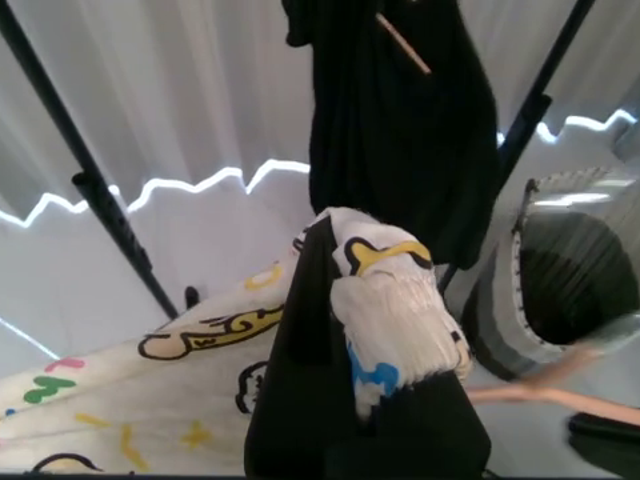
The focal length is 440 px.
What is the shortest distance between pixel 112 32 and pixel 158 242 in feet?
2.090

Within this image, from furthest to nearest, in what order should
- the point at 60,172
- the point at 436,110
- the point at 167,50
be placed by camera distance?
the point at 60,172, the point at 167,50, the point at 436,110

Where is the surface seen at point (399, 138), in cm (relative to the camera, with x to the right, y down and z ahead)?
(11.0, -14.1, 60.7)

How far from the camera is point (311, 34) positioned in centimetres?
59.1

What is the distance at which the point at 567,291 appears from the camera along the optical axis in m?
1.244

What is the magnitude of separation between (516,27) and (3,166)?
5.281ft

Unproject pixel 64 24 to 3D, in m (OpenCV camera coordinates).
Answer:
(-0.605, -0.511, 0.992)

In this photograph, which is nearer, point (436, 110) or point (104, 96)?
point (436, 110)

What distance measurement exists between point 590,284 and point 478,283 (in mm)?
289

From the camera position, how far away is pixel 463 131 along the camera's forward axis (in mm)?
560

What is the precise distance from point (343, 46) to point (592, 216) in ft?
2.897

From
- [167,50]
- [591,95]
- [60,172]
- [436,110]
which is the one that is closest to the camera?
[436,110]

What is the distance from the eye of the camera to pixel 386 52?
1.786 ft

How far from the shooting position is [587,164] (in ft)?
5.616

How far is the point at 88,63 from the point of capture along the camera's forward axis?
3.563ft

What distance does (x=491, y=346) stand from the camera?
3.429 ft

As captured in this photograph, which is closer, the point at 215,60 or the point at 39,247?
the point at 215,60

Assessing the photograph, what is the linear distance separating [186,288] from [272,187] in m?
0.489

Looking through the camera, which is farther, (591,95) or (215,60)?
(591,95)

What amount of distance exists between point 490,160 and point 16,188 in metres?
1.424

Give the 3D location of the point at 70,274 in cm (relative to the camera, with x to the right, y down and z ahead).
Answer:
(-78.7, 10.8, 131.9)

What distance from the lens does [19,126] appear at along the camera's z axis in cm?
117.9

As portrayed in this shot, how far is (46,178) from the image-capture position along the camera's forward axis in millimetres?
1358
